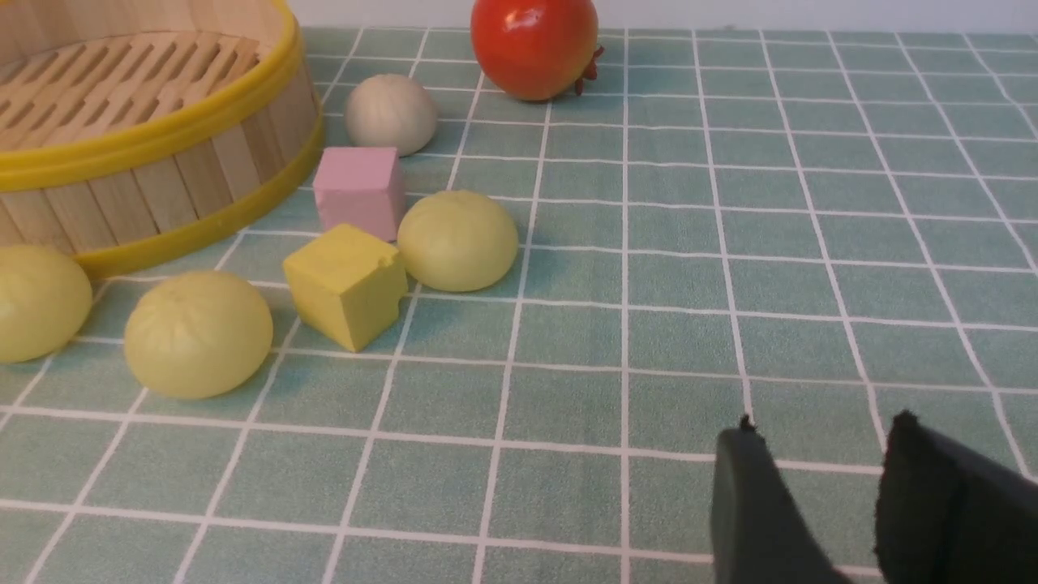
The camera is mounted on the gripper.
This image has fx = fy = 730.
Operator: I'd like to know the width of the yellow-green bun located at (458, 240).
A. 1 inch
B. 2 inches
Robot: B
